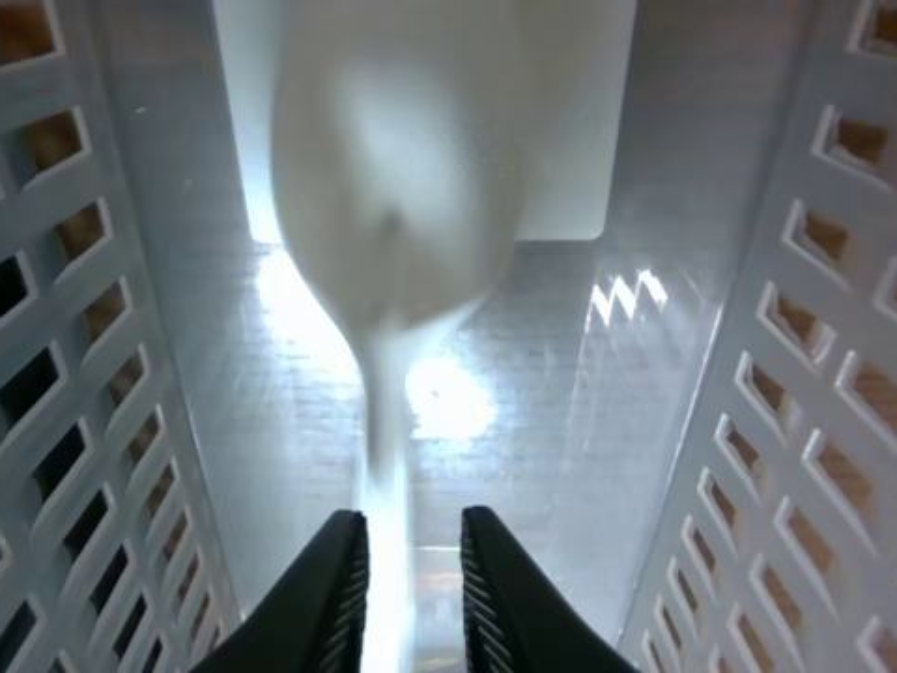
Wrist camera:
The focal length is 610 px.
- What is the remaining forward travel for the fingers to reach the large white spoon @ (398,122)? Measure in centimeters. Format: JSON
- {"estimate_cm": 1.9}
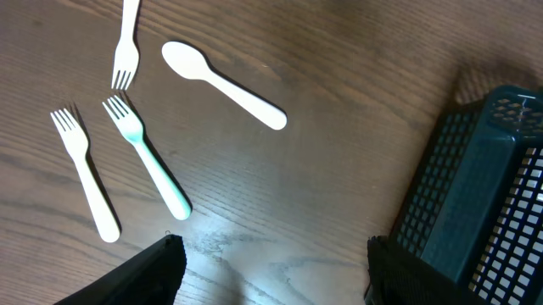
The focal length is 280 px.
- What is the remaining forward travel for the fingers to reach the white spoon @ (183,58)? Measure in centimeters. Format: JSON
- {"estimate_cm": 25.7}
